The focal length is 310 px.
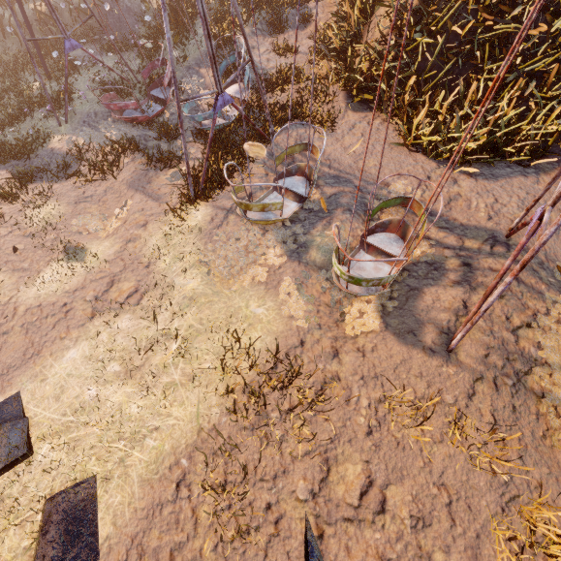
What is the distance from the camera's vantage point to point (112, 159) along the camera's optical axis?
8.33 metres

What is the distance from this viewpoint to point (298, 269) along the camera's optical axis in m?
6.12

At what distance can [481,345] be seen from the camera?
4.93 m

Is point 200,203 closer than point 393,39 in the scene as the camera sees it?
Yes

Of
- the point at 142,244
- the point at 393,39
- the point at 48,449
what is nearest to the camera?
the point at 48,449

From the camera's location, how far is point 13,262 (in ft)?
22.3

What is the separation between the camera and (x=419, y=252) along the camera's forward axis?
6.36 m

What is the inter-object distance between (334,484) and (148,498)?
2451mm

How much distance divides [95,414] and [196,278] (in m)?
2.71

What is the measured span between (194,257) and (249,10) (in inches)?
498

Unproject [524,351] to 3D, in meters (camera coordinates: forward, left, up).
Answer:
(5.07, -4.03, -1.16)

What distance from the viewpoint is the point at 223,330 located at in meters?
5.48

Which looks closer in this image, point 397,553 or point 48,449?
point 397,553

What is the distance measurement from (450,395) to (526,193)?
499cm

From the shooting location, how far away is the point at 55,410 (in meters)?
4.87

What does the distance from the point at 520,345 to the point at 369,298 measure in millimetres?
2537

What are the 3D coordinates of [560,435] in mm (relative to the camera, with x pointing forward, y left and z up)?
(4563, -4148, -2293)

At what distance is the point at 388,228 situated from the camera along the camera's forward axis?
6.08 meters

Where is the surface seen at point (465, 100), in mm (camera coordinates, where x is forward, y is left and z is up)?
(7963, -4840, 4712)

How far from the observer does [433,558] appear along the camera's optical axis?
360cm

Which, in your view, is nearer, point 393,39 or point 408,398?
point 408,398

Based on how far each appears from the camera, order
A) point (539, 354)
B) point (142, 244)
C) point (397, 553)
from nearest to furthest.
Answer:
point (397, 553) → point (539, 354) → point (142, 244)

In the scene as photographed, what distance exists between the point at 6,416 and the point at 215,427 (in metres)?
3.33
